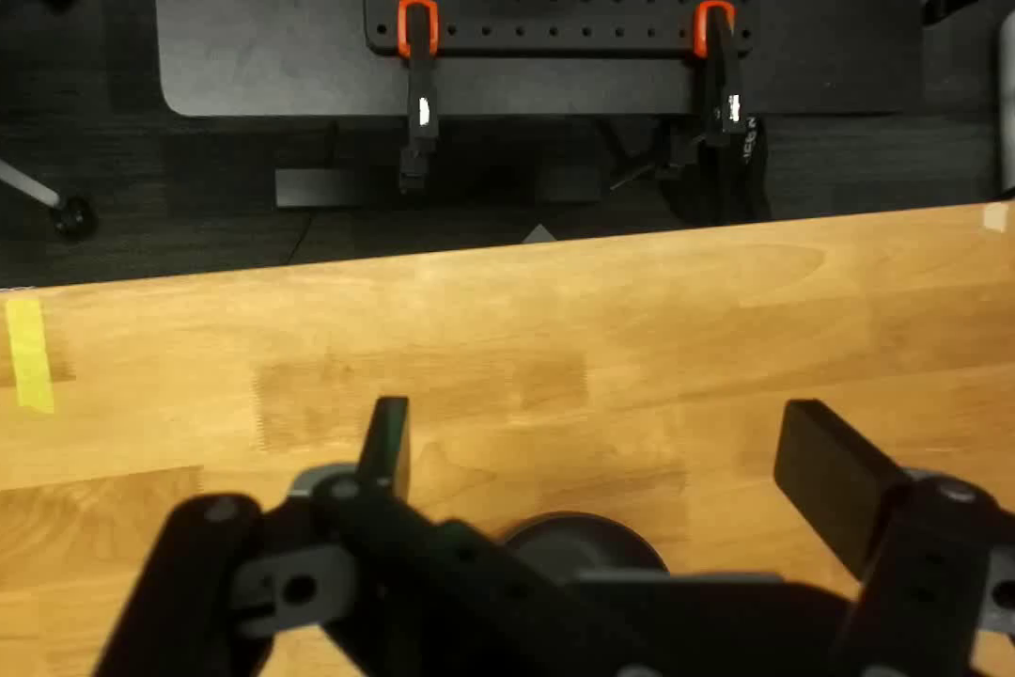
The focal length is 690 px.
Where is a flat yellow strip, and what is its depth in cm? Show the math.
Position in the image: (29, 358)
Opposite edges: (21, 299), (37, 411)
Apparent size = sqrt((37 - 21)^2 + (411 - 299)^2) = 113 px
Physical size ≈ 8.7 cm
Depth = focal length * physical size / apparent size = 690 * 8.7 / 113 = 53.1 cm
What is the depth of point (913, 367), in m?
0.625
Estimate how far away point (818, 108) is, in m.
0.591
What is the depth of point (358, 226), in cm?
131.4
